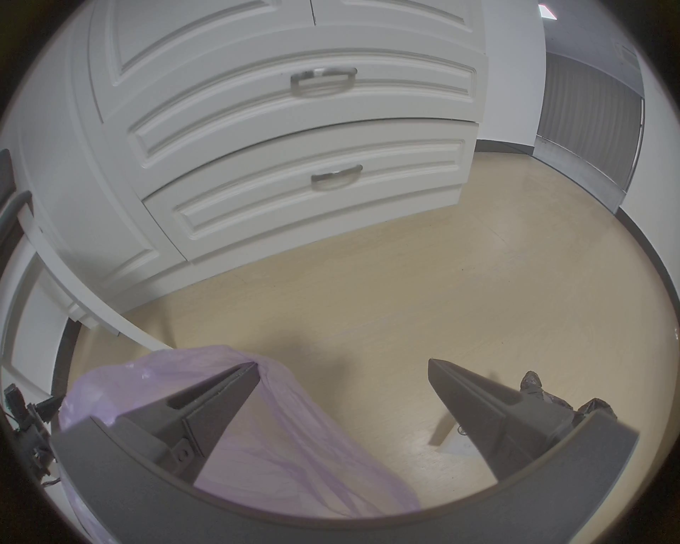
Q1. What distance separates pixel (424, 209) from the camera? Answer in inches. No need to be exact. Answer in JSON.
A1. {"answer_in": 20}

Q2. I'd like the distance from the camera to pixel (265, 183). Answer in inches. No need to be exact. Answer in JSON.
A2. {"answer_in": 13}

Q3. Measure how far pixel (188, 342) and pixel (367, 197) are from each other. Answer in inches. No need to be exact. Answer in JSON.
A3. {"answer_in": 21}

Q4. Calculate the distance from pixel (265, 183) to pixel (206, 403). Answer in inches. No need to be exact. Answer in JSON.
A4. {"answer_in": 14}

